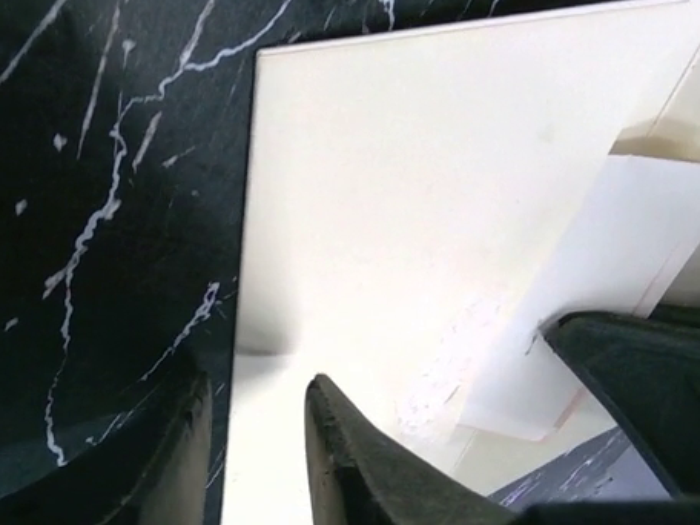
Which is further into the scene, the point at column 508, row 69 or the point at column 122, row 515?
(A) the point at column 508, row 69
(B) the point at column 122, row 515
(A)

What's the depth to the point at column 657, row 300?
(A) 2.9in
(B) 8.5in
(C) 5.0in
(B)

Depth reading at the point at column 316, row 152?
(A) 7.3in
(B) 4.7in
(C) 3.1in
(D) 11.2in
(B)

Depth of the point at column 467, row 499 from the viewer?
(A) 4.8in
(B) 3.1in
(B)

How far into the scene is the point at column 217, row 284, counting from the camera?
(A) 8.8in
(B) 5.1in
(B)

What's the depth of the point at column 472, row 232 in this frame?
(A) 6.5in
(B) 2.5in
(C) 10.5in
(D) 4.1in
(A)

Give me the direct distance from the point at column 657, row 300 to the point at column 508, row 69.
(A) 4.5in
(B) 2.3in
(A)

